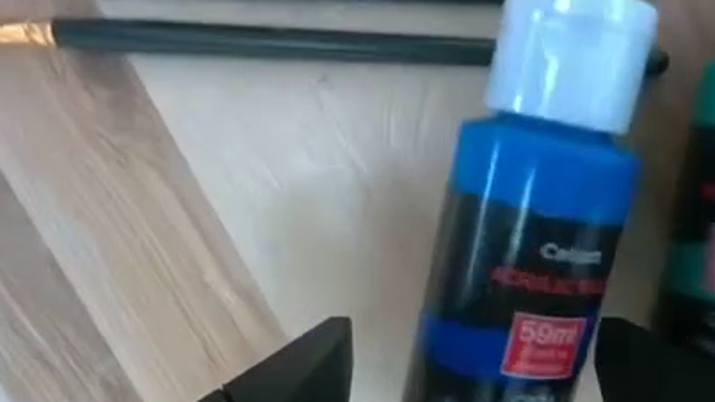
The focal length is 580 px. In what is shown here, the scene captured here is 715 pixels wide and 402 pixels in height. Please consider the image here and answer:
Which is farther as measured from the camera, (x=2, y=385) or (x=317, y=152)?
(x=2, y=385)

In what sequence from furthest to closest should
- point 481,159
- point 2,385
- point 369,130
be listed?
1. point 2,385
2. point 369,130
3. point 481,159

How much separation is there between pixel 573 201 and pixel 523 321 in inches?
0.83

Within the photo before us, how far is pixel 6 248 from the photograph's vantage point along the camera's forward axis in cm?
15.6

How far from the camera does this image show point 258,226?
0.458 feet

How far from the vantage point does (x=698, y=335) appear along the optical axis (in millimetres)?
91

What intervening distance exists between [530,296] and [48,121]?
12.1 centimetres

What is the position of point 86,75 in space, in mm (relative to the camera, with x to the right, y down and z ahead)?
(-62, -29, 144)

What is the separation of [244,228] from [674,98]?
100 mm

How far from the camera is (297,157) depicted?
0.443ft

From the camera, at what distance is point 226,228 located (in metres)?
0.141

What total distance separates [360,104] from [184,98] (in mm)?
41

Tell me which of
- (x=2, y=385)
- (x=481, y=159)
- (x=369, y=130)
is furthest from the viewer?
(x=2, y=385)

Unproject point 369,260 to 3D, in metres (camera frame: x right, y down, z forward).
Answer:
(0.003, 0.014, 0.135)

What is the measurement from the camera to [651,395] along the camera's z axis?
0.261 ft

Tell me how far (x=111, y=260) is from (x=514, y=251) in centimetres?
10.4

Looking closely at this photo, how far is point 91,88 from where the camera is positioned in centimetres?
14.4

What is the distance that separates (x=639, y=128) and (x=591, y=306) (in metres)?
0.045

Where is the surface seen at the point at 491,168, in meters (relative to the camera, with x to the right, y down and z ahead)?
(0.022, -0.005, 0.092)

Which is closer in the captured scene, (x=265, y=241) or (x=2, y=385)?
(x=265, y=241)

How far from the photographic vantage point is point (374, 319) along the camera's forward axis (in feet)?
0.447

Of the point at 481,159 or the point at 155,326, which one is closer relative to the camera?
the point at 481,159

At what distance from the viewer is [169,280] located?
0.147 meters
